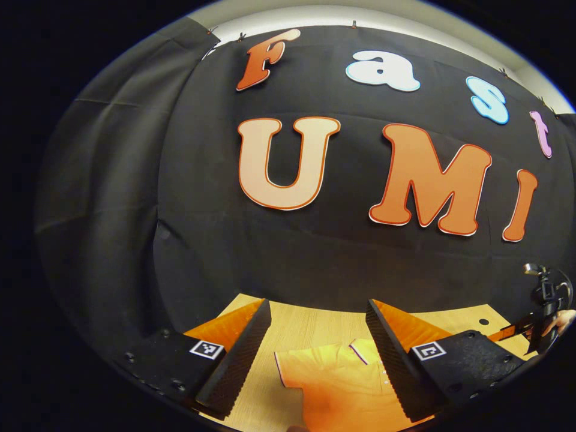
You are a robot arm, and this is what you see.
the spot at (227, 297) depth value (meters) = 0.705
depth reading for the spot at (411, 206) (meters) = 0.443
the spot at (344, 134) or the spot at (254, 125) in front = spot at (344, 134)
